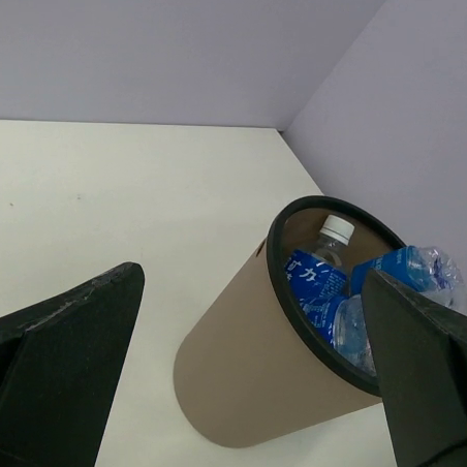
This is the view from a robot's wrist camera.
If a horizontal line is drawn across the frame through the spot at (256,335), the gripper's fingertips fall above it.
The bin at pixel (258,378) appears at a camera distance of 34.6 centimeters.
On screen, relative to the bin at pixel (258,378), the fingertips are higher.
